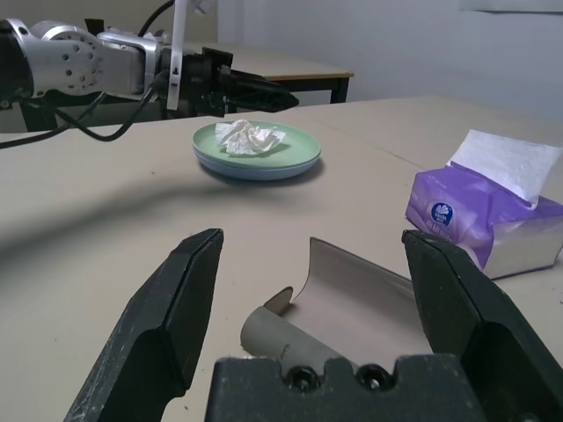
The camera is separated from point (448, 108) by 98.1 centimetres.
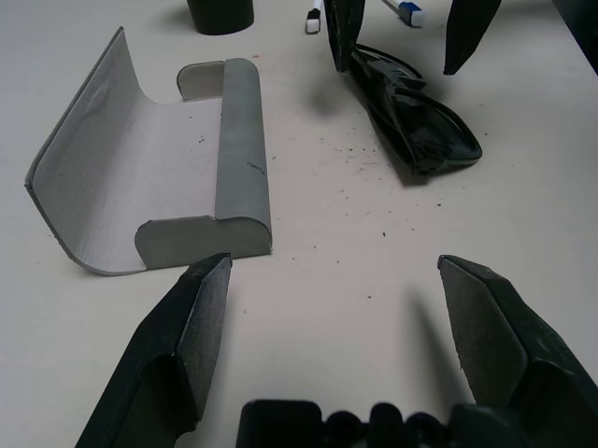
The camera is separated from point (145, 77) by 29.3 centimetres.
